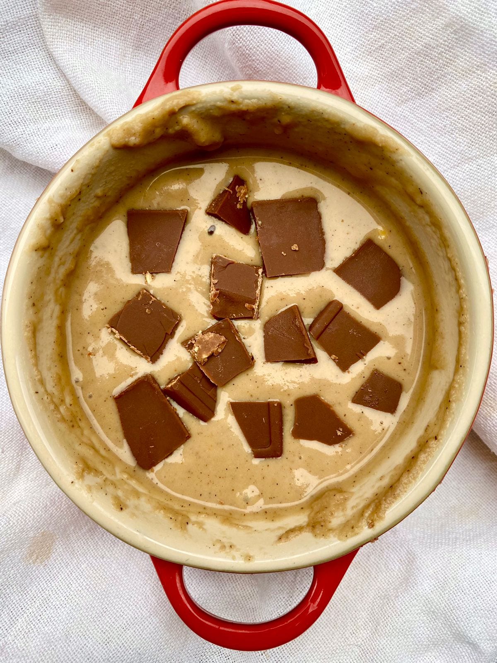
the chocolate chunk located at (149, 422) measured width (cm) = 1.4
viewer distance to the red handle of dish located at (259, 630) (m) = 0.158
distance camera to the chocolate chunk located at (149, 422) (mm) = 175
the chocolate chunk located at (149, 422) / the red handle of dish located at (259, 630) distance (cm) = 5.3
